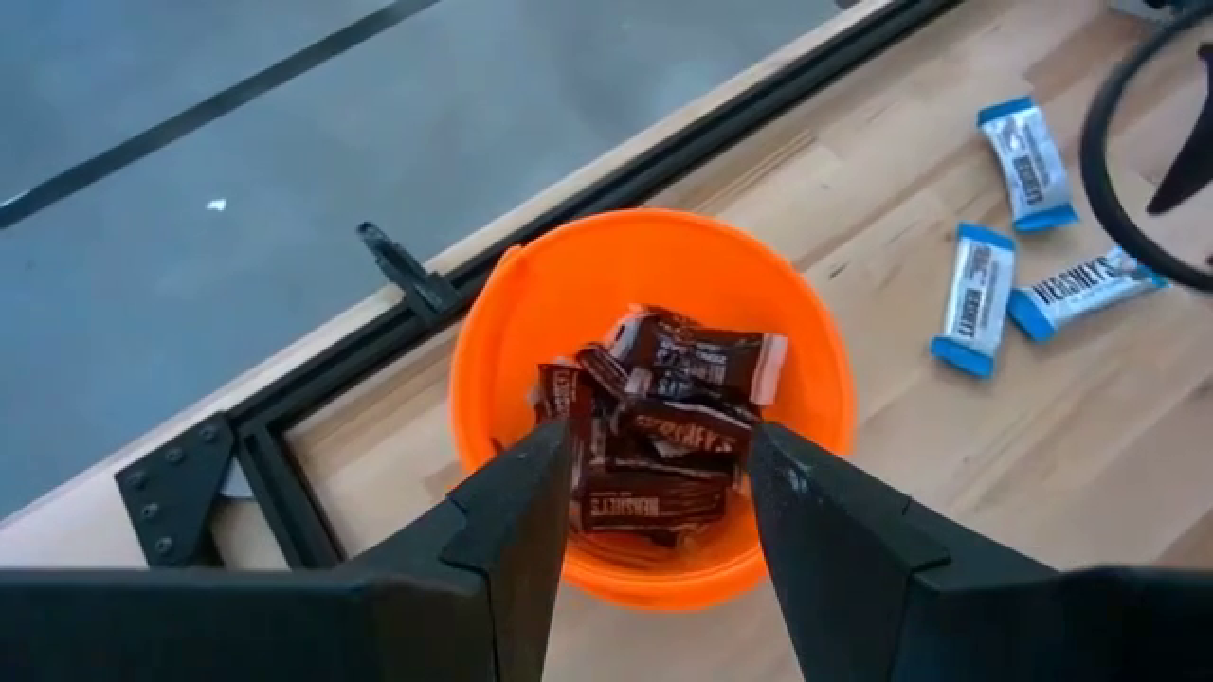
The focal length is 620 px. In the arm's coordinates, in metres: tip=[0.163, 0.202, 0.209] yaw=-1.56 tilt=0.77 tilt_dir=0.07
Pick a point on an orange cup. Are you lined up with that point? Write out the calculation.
Orange cup: pixel (484, 360)
Going straight down, the gripper lands at: (658, 557)
Offset right in the image ~ -0.068 m
Offset up in the image ~ 0.070 m
Image right, in the arm's axes = (cos(yaw), sin(yaw)) = (cos(-1.56), sin(-1.56)) = (0.011, -1.000)
Image up, in the arm's axes = (-sin(yaw), cos(yaw)) = (1.000, 0.011)
Move = offset right * image right + offset up * image up = -0.068 * (0.011, -1.000) + 0.070 * (1.000, 0.011) = (0.069, 0.069) m
Goal = tip + move = (0.163, 0.202) + (0.069, 0.069) = (0.232, 0.271) m
Length of the move = sqrt(0.069**2 + 0.069**2) = 0.098 m
Lined up (within 0.02 m)? 0.098 >= 0.02, so no
